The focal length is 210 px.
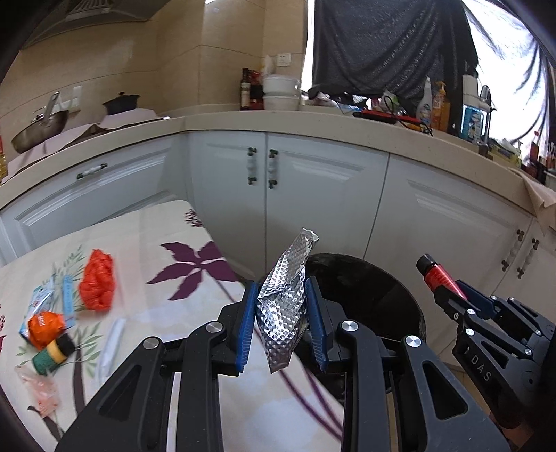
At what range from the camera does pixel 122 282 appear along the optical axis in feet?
0.69

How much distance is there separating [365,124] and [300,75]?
2.629 ft

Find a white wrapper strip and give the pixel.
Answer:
(111, 344)

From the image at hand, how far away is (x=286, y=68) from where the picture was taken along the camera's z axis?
90.8 cm

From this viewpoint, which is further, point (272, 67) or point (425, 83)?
point (272, 67)

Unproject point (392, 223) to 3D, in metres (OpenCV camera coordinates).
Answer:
(0.278, -0.026, 0.482)

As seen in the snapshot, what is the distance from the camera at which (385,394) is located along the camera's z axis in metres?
0.04

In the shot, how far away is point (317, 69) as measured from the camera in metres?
0.90

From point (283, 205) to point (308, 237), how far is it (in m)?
0.52

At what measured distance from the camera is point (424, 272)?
0.551ft

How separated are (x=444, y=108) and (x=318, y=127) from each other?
0.74 metres

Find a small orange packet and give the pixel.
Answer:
(45, 327)

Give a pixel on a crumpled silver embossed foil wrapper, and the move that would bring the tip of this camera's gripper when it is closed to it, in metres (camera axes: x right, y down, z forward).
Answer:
(285, 299), offset (0.003, 0.001, -0.019)

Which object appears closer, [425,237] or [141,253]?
[141,253]

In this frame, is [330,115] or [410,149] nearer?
[410,149]

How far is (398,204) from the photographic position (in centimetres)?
45.3

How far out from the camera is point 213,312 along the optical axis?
0.637 feet

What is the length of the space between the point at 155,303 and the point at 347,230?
1.629ft

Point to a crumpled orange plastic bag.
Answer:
(97,282)

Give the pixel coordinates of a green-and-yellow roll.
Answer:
[52,355]

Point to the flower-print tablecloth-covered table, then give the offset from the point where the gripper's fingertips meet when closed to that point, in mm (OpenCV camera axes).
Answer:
(146, 243), offset (-207, -19, 151)

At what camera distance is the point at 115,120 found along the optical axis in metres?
0.53

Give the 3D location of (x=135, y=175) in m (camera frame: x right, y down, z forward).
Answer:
(-0.522, -0.207, 0.614)
